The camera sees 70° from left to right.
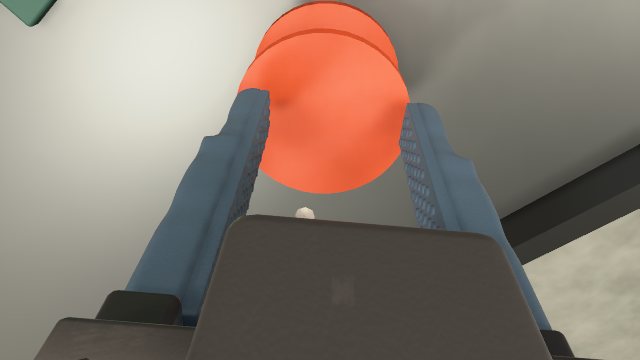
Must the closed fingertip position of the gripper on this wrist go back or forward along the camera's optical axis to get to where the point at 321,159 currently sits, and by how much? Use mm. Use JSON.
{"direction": "forward", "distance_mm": 24}

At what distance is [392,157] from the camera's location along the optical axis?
189 millimetres

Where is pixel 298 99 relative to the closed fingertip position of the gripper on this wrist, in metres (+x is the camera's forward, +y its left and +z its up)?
(0.009, 0.014, 0.008)

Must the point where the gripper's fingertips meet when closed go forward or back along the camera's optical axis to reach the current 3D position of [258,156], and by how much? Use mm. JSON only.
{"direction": "back", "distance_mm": 25}

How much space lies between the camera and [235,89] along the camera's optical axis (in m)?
0.231

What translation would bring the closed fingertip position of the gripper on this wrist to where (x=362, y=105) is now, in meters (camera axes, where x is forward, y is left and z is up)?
(0.010, -0.011, 0.006)

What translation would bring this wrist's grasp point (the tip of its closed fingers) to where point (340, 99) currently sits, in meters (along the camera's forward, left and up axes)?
(0.009, -0.002, 0.008)

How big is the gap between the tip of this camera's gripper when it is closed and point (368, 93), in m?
0.018

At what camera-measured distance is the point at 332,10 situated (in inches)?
7.89

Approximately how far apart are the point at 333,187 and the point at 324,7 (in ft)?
0.260

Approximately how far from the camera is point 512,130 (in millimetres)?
237

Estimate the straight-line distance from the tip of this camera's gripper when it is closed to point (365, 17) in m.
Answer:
0.062

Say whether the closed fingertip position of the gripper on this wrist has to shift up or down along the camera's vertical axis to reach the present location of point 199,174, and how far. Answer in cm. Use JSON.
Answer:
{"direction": "down", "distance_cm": 2.2}

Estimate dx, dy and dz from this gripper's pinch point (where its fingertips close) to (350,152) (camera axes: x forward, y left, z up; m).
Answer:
(0.022, -0.007, -0.012)

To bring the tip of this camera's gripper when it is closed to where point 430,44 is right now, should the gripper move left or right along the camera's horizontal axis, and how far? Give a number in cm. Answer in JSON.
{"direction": "right", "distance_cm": 4.6}

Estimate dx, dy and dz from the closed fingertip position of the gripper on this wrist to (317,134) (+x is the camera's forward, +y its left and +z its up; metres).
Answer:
(0.018, 0.007, -0.005)

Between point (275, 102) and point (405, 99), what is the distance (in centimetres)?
5.0

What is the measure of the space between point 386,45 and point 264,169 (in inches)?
3.14

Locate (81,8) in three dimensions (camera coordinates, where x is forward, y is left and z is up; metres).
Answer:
(0.211, 0.111, 0.080)

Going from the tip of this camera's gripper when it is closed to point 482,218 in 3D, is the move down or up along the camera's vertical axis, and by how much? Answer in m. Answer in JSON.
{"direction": "down", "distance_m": 0.032}
